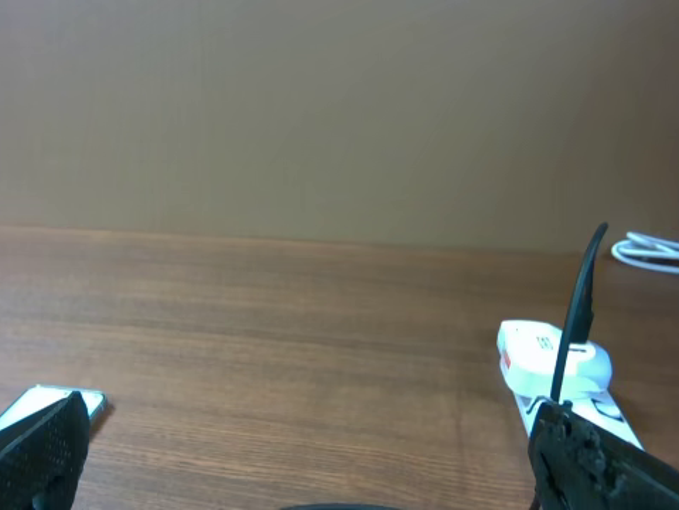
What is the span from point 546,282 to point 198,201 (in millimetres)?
463

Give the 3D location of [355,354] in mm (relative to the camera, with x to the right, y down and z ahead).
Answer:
(14, 90, 419)

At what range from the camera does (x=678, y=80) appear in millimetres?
536

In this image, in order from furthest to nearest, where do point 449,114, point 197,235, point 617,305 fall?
point 197,235 → point 449,114 → point 617,305

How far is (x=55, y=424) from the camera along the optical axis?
79mm

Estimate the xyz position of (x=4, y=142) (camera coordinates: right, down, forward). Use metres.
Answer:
(-0.474, -0.160, 0.615)

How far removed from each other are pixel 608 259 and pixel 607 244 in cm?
2.1

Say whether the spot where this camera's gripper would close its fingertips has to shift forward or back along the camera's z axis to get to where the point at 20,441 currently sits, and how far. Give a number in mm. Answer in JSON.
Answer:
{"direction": "back", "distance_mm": 25}

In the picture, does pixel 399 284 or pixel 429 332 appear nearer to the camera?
pixel 429 332

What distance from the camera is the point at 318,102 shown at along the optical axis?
0.57 m

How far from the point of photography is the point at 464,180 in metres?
0.60

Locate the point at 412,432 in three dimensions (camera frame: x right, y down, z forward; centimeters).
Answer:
(5.3, 13.0, 33.9)

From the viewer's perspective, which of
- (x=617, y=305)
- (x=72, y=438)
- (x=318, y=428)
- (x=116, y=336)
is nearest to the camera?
(x=72, y=438)

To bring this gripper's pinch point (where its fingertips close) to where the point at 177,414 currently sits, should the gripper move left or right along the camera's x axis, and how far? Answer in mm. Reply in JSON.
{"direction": "left", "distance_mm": 118}

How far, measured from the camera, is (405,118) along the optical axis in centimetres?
57.1

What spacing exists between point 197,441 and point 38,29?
0.55 m

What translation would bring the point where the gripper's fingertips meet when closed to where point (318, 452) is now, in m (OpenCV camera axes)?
(-0.008, 0.103, 0.224)

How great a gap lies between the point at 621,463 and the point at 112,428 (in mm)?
346

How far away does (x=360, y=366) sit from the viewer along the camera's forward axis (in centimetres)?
40.4

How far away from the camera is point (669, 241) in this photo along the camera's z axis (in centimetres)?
61.6

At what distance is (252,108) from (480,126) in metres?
0.28

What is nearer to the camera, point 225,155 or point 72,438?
point 72,438

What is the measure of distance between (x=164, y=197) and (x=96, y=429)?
38.2 centimetres

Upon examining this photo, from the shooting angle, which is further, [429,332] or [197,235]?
[197,235]

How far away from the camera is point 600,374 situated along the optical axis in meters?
0.33

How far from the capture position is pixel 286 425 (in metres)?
0.34

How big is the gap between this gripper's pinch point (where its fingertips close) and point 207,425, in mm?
274
